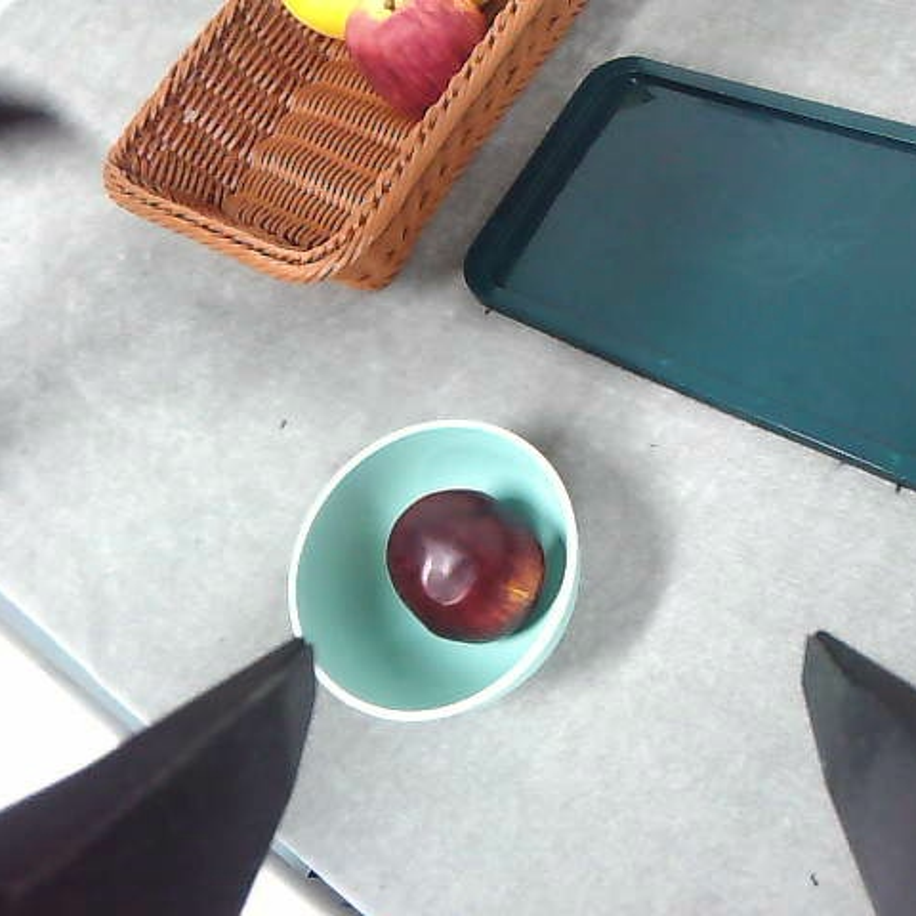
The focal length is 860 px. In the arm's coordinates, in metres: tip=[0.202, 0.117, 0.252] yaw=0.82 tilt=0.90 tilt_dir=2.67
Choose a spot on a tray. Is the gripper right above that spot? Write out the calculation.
Tray: pixel (804, 268)
Where the gripper would land: (758, 812)
Gap right in the image: about 0.045 m
Gap up in the image: about 0.231 m
Image right, in the arm's axes = (cos(yaw), sin(yaw)) = (cos(0.82), sin(0.82)) = (0.682, 0.731)
Image up, in the arm's axes = (-sin(yaw), cos(yaw)) = (-0.731, 0.682)
Move = gap right * image right + gap up * image up = 0.045 * (0.682, 0.731) + 0.231 * (-0.731, 0.682) = (-0.138, 0.190) m
Target = tip + move = (0.202, 0.117) + (-0.138, 0.190) = (0.064, 0.307) m
Length of the move = sqrt((-0.138)^2 + 0.190^2) = 0.235 m
Lined up (within 0.02 m)? 0.235 >= 0.02, so no
